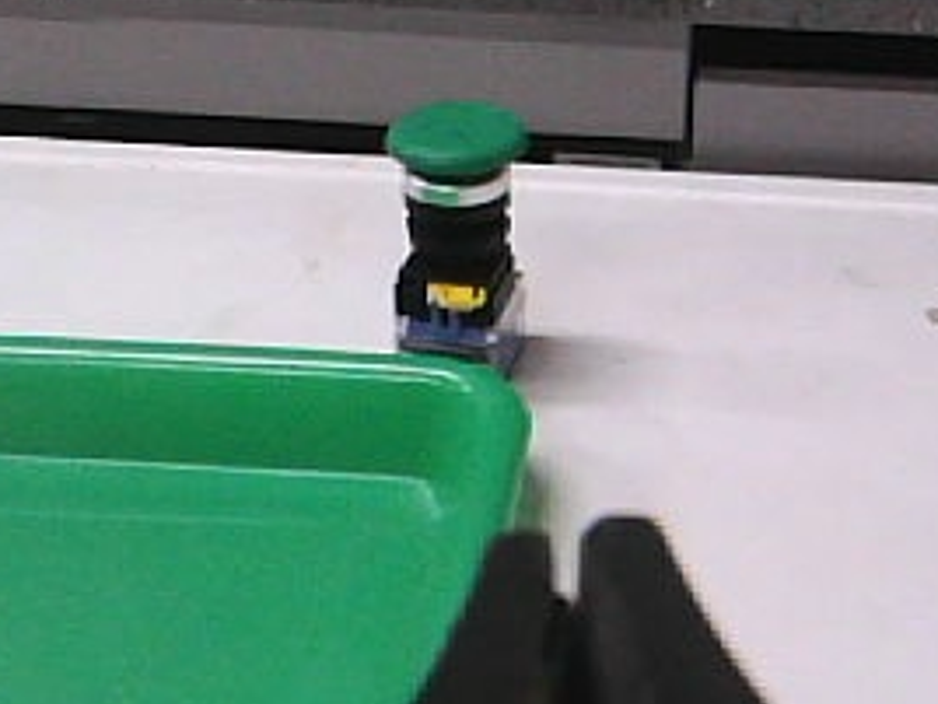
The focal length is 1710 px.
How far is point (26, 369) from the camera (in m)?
0.447
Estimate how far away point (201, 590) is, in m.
0.403
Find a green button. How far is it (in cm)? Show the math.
Location: (456, 138)
Edge pixels: (386, 141), (526, 141)
Span in pixels = 526 - 386 = 140 px
Actual span ≈ 3.7 cm
Depth = focal length · actual span / span in pixels = 1710 · 3.7 / 140 = 45.2 cm
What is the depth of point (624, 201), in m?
0.587
